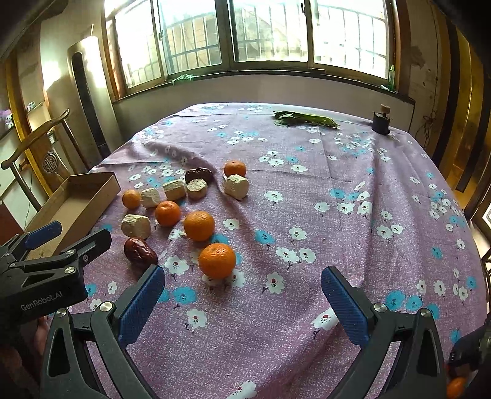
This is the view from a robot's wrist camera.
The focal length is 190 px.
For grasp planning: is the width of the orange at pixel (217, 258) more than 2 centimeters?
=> Yes
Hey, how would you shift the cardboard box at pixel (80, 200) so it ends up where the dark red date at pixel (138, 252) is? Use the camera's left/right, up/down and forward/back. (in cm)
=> 23.5 centimeters to the right, then 6.9 centimeters down, then 11.4 centimeters back
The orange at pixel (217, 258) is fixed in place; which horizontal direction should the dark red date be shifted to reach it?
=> Right
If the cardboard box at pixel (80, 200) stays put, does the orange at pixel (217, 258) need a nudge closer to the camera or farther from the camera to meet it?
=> Farther
